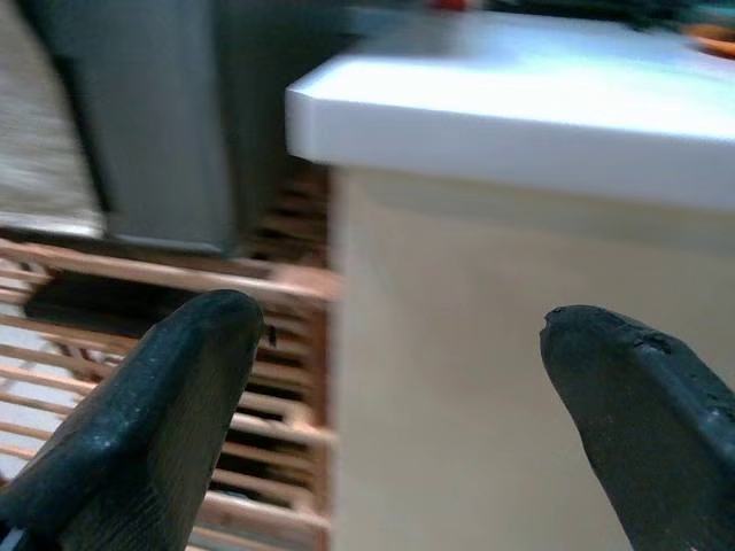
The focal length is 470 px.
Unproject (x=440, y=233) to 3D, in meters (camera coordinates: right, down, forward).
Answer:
(0.049, -0.024, 0.314)

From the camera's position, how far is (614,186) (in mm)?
260

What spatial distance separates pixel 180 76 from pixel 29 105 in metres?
0.122

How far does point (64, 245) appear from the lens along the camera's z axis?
0.417 m

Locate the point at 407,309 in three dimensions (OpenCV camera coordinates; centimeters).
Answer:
(3.0, 3.2, 36.0)

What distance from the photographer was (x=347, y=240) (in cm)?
33.1

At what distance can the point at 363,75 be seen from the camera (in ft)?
1.012

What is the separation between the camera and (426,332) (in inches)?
14.51

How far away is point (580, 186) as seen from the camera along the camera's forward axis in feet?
0.859

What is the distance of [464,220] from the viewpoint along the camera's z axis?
0.305 m

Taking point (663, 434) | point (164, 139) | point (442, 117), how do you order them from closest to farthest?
point (663, 434)
point (442, 117)
point (164, 139)

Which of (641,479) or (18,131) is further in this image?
(18,131)

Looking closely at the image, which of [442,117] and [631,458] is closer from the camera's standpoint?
[631,458]

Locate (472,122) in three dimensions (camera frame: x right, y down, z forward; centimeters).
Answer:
(5.8, -8.1, 25.7)

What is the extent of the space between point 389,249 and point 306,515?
0.468 m

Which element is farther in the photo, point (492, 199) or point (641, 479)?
point (492, 199)

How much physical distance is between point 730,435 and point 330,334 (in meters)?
0.365

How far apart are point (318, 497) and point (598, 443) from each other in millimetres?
576

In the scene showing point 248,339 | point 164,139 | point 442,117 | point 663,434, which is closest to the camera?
point 663,434

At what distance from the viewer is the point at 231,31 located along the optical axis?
34.4 centimetres

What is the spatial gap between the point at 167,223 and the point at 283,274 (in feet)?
0.352

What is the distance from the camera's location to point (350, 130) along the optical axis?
0.269 metres

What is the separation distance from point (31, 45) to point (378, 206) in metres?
0.259
